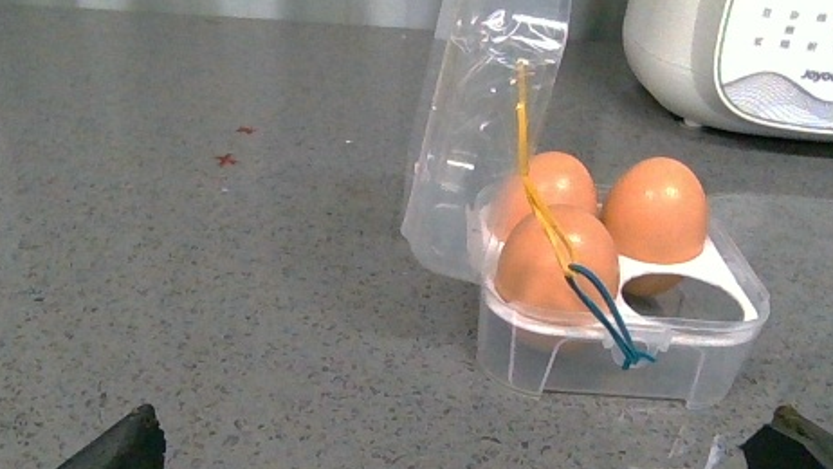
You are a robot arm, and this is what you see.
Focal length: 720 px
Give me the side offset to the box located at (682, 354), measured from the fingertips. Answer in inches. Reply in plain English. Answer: Measured left/right from the fingertips, the box located at (682, 354) sits 3.6 inches to the right.
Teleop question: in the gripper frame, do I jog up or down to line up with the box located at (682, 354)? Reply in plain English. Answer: In gripper coordinates, the vertical direction toward the box located at (682, 354) is down.
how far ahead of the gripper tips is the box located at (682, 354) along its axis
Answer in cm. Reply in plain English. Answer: To be level with the box located at (682, 354), the gripper must still advance 12.6 centimeters.
